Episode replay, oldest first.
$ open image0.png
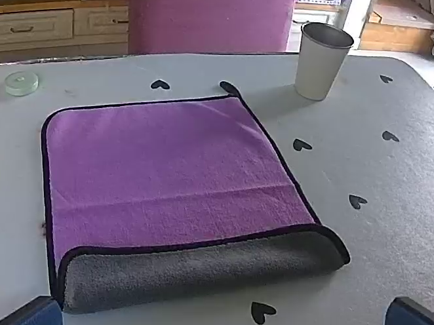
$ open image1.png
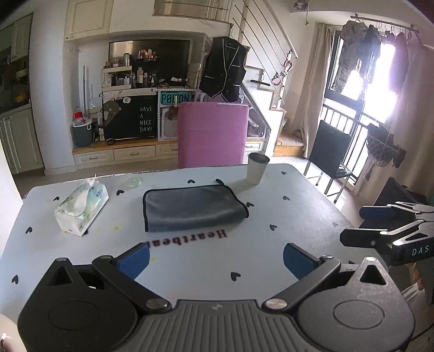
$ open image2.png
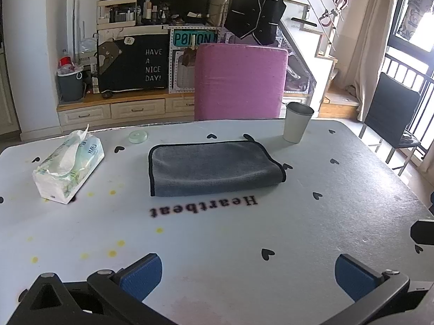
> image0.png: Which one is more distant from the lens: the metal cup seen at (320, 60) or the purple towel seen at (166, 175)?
The metal cup.
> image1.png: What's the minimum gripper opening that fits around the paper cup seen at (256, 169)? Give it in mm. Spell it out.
Sixty-six millimetres.
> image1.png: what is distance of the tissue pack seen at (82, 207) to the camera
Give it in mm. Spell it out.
Four hundred sixty-six millimetres.
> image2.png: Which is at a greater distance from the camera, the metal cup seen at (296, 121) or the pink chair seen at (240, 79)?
The pink chair.
